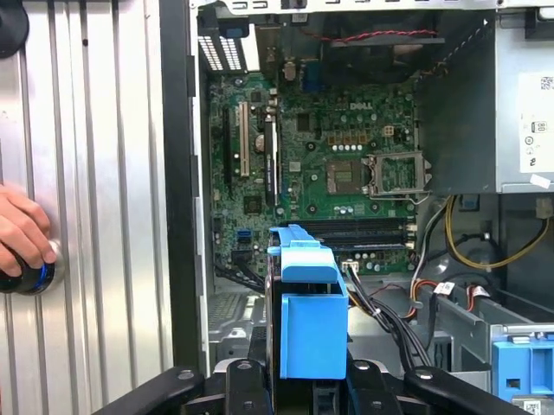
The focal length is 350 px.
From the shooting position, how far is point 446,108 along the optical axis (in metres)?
0.346

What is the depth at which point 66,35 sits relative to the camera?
428mm

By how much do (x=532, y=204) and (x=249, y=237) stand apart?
31.1 cm

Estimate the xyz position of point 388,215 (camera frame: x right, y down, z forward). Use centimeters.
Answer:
(13.6, 0.5, 41.2)

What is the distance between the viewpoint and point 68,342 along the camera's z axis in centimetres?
44.0

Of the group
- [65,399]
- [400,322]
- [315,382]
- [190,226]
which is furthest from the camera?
[65,399]

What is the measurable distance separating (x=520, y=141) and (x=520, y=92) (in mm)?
38

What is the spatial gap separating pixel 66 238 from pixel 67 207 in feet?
0.127

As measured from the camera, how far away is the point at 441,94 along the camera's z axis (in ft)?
1.165

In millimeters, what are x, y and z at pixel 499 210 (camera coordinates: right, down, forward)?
(277, -1, 421)

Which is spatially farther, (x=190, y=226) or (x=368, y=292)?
(x=368, y=292)

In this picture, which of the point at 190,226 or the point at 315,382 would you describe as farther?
the point at 190,226

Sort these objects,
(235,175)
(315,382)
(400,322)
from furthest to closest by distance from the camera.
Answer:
(235,175) → (400,322) → (315,382)

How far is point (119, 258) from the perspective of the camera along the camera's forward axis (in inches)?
17.18

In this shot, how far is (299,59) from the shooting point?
37.4cm

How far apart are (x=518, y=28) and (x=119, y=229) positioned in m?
0.454

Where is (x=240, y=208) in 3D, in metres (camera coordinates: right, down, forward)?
(-0.042, -0.003, 0.413)

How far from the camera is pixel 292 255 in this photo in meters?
0.117

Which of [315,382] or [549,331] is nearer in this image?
[315,382]

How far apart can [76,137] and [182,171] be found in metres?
0.261

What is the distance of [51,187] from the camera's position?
0.433m

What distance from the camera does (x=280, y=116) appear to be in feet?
1.335

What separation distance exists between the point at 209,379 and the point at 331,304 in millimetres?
47
